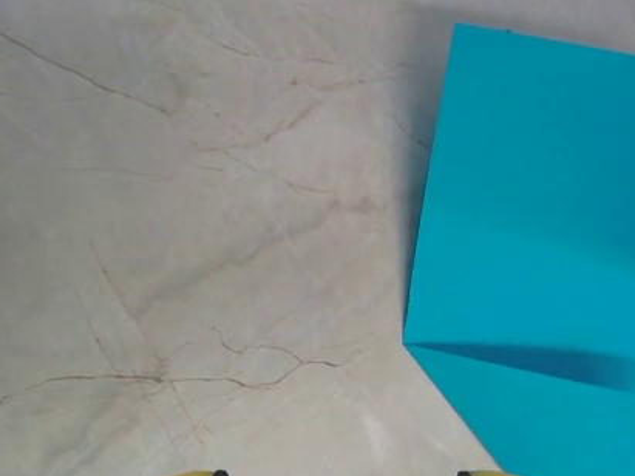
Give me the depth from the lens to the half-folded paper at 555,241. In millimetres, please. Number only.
190
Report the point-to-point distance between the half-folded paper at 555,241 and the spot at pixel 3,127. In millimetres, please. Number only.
156
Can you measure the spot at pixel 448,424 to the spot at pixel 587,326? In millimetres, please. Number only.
56
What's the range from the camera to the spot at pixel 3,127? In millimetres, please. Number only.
139
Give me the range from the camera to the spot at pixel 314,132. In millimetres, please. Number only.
177
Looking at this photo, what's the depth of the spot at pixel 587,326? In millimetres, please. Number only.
196
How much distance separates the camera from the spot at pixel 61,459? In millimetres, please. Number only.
141
